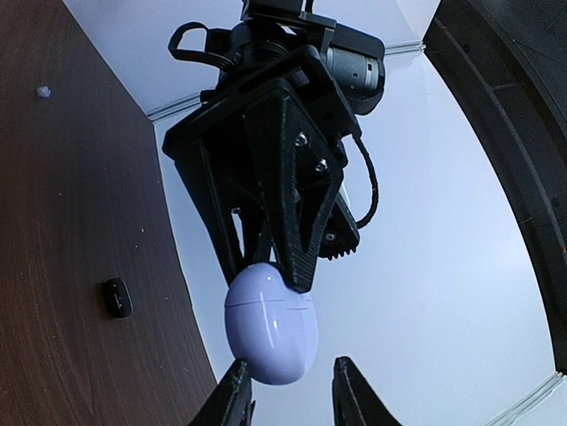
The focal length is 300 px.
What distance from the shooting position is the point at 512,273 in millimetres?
696

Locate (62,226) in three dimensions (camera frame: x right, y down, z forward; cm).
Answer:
(-26.6, 1.8, 28.6)

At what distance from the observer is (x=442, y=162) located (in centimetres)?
78.5

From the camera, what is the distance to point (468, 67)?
2.228 meters

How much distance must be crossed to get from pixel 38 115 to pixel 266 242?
1.145ft

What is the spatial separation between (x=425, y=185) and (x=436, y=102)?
300 mm

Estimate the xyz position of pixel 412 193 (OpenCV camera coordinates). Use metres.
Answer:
(0.335, -0.048, 0.762)

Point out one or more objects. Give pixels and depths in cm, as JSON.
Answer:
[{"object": "charging case", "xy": [270, 324], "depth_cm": 9.4}]

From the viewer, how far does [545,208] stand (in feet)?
5.934

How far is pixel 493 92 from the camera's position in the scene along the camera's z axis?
205.4 cm

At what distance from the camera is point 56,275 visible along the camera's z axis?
0.819 feet

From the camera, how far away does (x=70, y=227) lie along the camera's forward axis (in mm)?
302

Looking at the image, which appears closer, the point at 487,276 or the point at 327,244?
the point at 327,244

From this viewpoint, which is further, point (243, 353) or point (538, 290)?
point (538, 290)

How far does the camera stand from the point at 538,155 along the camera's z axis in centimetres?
181.0

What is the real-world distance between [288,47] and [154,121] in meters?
0.759

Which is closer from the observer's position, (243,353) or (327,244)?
(243,353)

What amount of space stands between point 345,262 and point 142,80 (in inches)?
27.82
